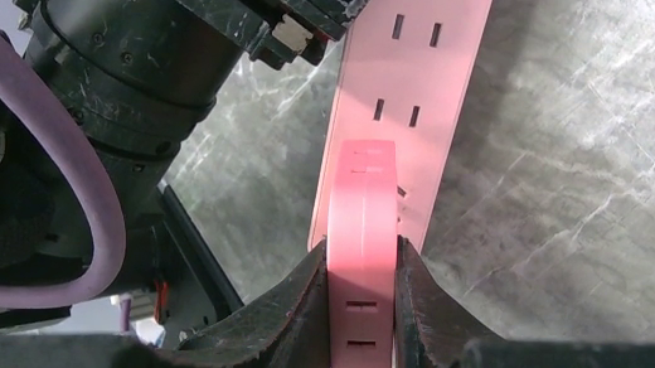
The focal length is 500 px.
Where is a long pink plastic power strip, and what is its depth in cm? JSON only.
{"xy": [413, 43], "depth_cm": 16.1}
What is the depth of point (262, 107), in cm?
28.7
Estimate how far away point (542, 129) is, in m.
0.175
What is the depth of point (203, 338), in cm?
7.8
